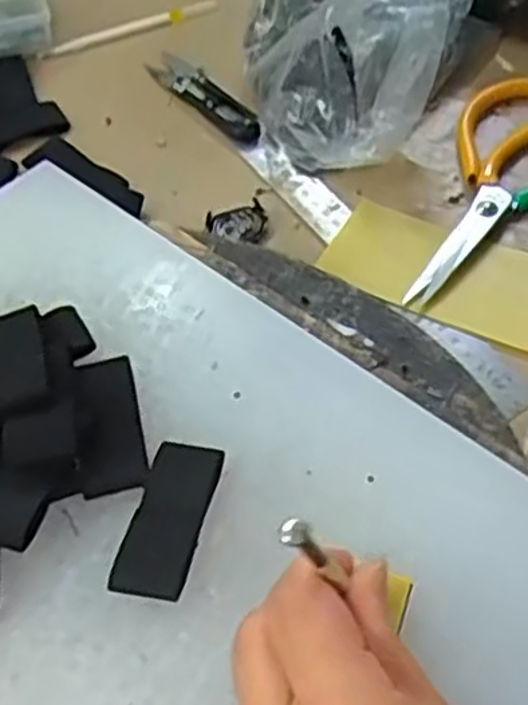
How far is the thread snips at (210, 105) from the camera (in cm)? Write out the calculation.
Endpoints: (149, 65), (255, 145)
Physical size ≈ 8.2 cm
Size in the image = sqrt((255 - 149)^2 + (145 - 65)^2) = 133 px
Focal length ≈ 860 px
Depth = focal length * physical size / size in the image = 860 * 8.2 / 133 = 53.0 cm
